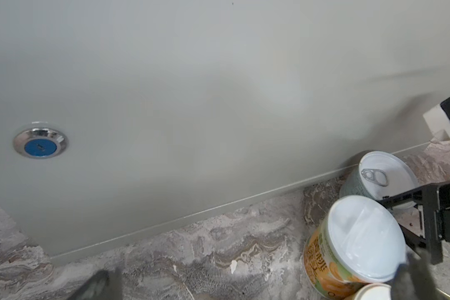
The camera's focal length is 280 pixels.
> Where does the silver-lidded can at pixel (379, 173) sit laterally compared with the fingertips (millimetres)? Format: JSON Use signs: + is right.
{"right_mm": 164}
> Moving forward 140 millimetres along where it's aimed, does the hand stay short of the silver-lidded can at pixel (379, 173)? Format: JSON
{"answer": true}
